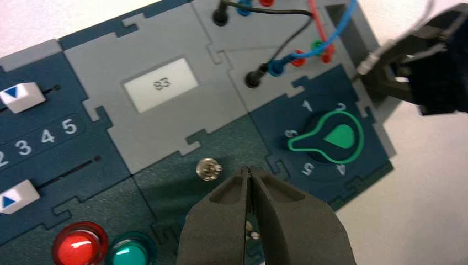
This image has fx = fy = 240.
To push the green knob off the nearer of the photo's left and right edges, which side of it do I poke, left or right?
left

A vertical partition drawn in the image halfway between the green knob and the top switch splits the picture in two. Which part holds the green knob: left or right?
right

